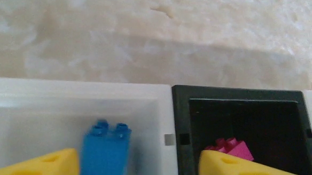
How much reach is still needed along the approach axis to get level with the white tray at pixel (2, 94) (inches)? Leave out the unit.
1

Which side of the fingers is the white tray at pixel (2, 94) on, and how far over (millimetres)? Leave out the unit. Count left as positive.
+71

